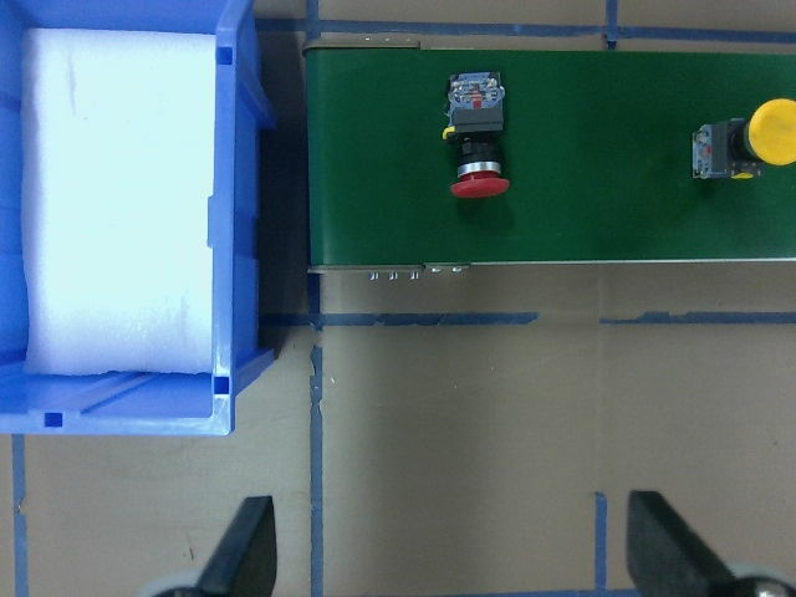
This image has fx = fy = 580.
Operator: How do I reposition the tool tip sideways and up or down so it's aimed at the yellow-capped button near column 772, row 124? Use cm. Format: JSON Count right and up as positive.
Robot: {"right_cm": 20.5, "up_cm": 14.0}
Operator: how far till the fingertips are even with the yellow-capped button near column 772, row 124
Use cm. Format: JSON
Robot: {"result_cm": 19.8}
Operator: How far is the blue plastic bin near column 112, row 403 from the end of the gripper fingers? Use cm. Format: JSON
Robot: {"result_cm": 27.1}
